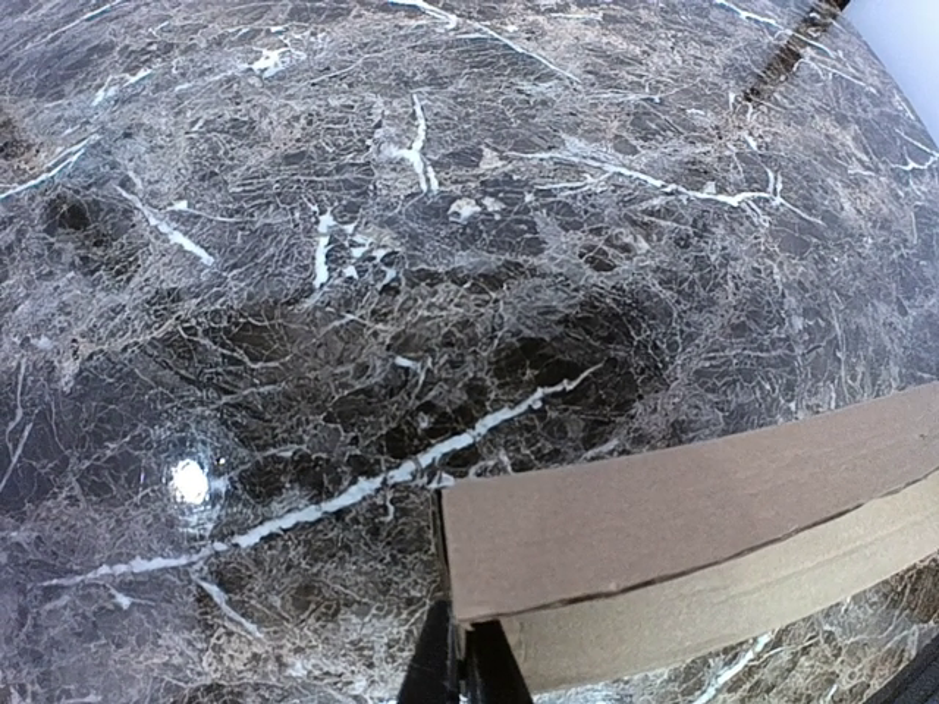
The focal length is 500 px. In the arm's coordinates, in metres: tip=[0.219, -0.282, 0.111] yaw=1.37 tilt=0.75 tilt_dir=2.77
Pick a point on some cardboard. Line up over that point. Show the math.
Cardboard: pixel (624, 565)
Spot straight below the gripper: (469, 621)
Offset right in the image ≈ 0.027 m
Offset up in the image ≈ 0.011 m
Image right, in the arm's axes = (cos(yaw), sin(yaw)) = (cos(1.37), sin(1.37)) = (0.199, 0.980)
Image up, in the arm's axes = (-sin(yaw), cos(yaw)) = (-0.980, 0.199)
Move = offset right × image right + offset up × image up = 0.027 × (0.199, 0.980) + 0.011 × (-0.980, 0.199) = (-0.005, 0.029) m
Target = tip + move = (0.219, -0.282) + (-0.005, 0.029) = (0.214, -0.253) m
Distance to move = √((-0.005)² + 0.029²) = 0.029 m
Lined up before moving (within 0.02 m)? 0.029 ≥ 0.02, so no
